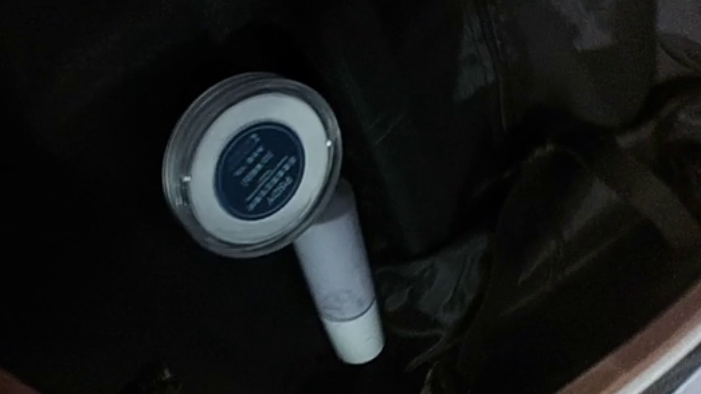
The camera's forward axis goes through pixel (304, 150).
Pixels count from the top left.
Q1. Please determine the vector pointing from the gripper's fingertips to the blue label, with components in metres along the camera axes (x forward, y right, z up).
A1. (0.053, -0.016, 0.049)

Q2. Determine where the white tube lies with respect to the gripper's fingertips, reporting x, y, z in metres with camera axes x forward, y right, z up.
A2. (0.110, 0.017, -0.009)

